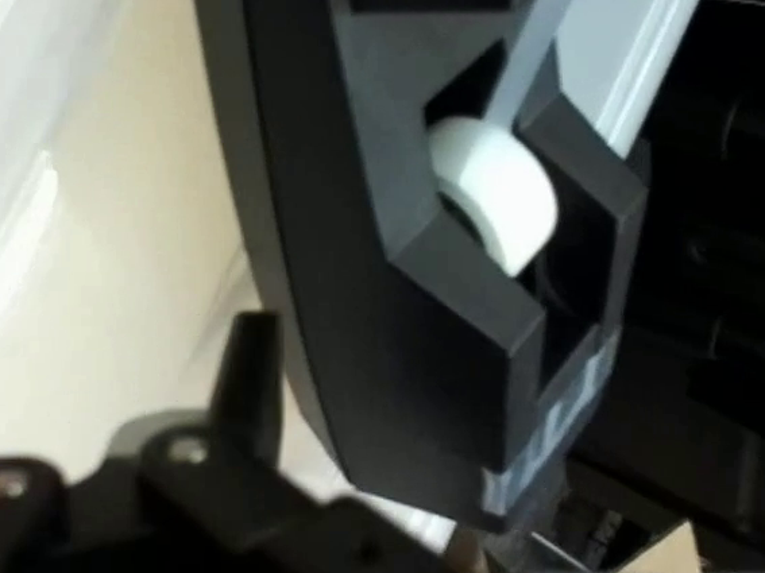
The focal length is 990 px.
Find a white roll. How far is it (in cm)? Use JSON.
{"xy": [489, 170], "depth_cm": 19.5}
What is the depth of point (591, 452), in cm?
143.2
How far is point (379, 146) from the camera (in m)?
0.175
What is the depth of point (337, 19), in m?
0.158
